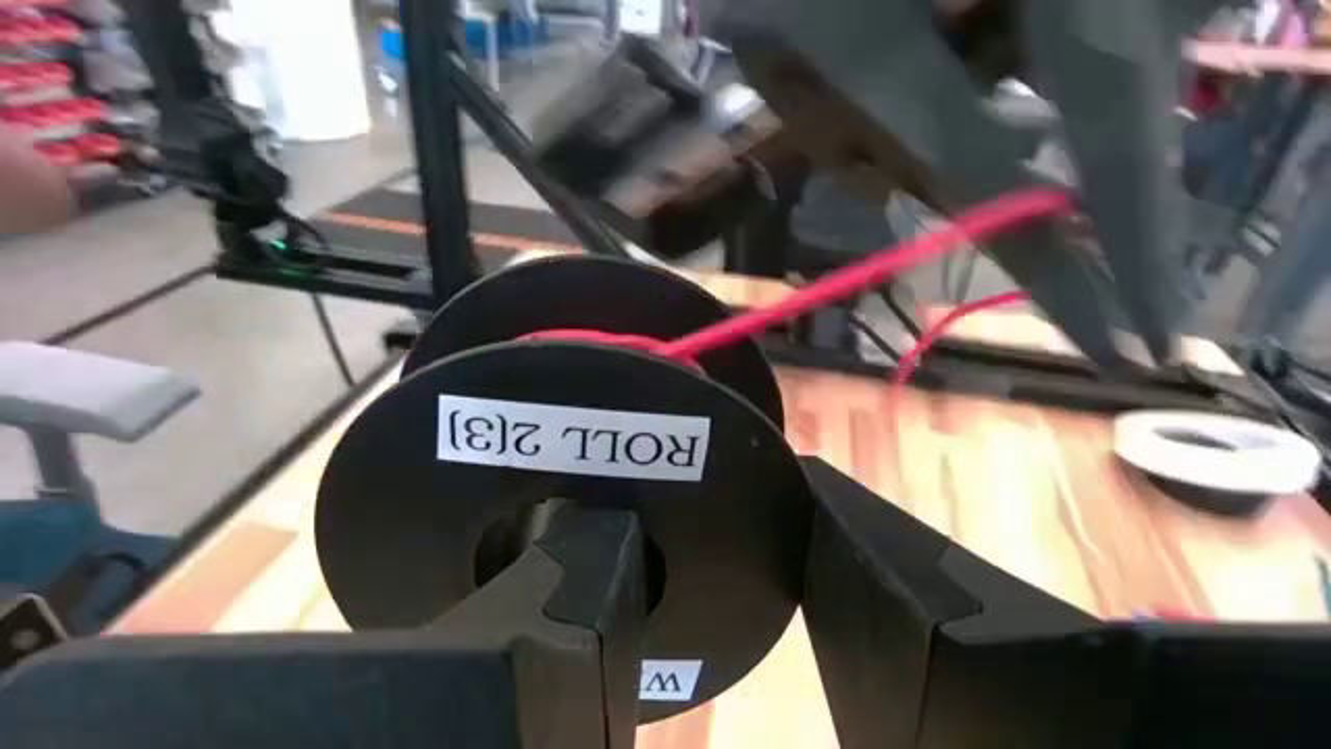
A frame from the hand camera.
From the camera, how far is the white label at (496, 433)? 8.6 cm
Determine the length of the white label at (496, 433). 3.4 cm
Depth reading at the small black spool at (408, 508)? 9.0 cm
